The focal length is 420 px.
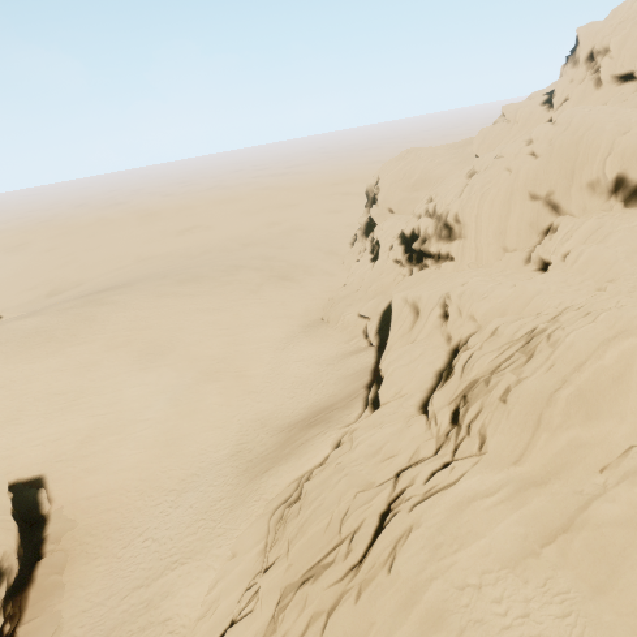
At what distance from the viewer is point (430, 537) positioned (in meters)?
13.4

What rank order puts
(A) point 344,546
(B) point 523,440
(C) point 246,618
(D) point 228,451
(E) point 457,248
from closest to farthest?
1. (B) point 523,440
2. (A) point 344,546
3. (C) point 246,618
4. (D) point 228,451
5. (E) point 457,248

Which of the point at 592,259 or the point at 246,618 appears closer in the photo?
the point at 246,618

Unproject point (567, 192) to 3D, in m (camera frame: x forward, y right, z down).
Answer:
(27.61, 16.76, -8.53)

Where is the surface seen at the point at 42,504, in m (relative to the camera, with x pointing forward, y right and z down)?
(26.82, -17.35, 11.67)

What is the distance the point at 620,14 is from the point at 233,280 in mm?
49280

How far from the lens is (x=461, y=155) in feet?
180

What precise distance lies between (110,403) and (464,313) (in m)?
28.2

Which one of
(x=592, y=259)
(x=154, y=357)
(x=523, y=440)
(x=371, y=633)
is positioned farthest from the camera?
(x=154, y=357)

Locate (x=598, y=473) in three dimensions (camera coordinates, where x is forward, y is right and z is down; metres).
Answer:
(14.05, 9.37, 5.16)

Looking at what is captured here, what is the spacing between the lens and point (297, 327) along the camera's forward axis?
153 feet

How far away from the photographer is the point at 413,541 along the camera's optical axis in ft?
44.0

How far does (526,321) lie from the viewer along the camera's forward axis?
758 inches

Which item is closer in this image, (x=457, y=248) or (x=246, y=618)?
(x=246, y=618)

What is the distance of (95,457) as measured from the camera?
3018 centimetres

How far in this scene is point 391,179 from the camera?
5917cm

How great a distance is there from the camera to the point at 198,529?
998 inches

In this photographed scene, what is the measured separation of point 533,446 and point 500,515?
2663mm

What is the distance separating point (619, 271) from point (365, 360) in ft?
68.0

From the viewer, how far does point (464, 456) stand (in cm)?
1584

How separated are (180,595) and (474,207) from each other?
31.1m

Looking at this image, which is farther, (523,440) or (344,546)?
(344,546)

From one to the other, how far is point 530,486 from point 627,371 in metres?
5.46
